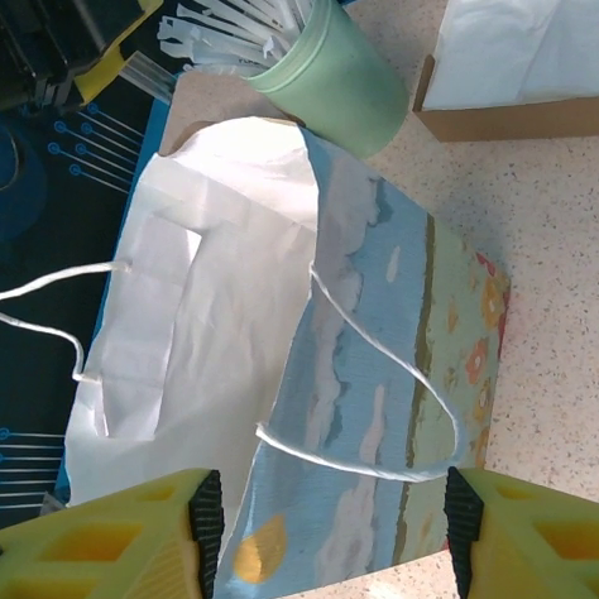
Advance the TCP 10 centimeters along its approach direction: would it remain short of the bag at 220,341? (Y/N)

Y.

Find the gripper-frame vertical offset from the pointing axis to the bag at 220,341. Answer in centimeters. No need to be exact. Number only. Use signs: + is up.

-10

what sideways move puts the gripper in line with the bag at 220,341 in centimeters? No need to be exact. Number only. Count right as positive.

-7

